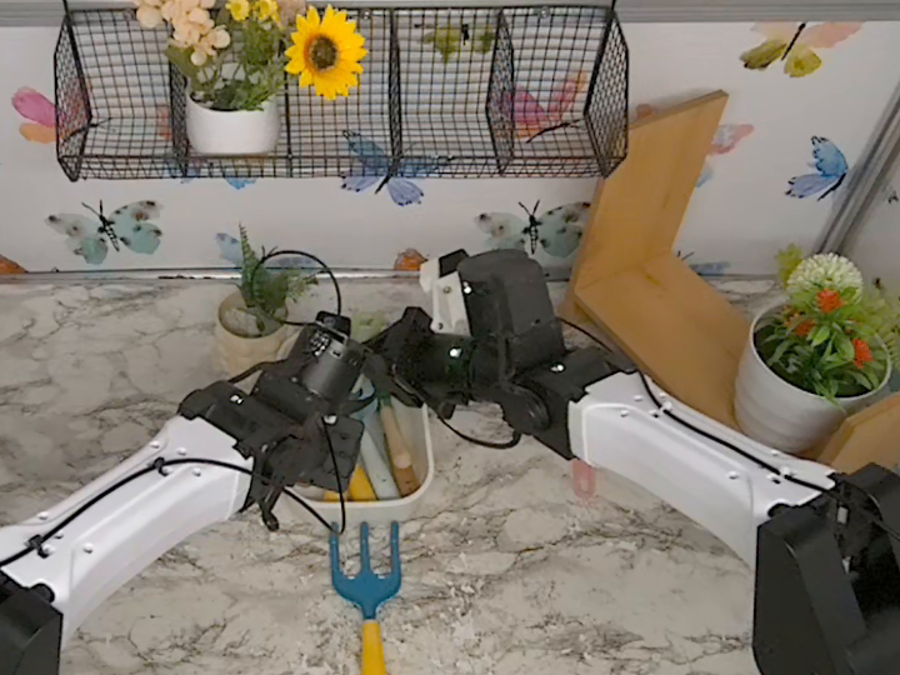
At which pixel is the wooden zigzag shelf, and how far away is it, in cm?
(681, 325), 108.9 cm
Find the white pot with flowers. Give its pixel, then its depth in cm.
(230, 48), 88.1 cm
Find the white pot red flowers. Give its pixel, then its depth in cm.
(831, 344), 84.1 cm
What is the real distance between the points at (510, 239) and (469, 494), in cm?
37.5
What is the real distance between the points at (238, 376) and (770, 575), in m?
0.38
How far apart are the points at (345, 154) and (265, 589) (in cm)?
51.0
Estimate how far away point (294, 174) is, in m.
0.96
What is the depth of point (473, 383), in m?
0.78
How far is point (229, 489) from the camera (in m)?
0.60
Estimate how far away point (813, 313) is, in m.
0.85
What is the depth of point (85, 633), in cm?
93.3
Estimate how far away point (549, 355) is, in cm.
74.3
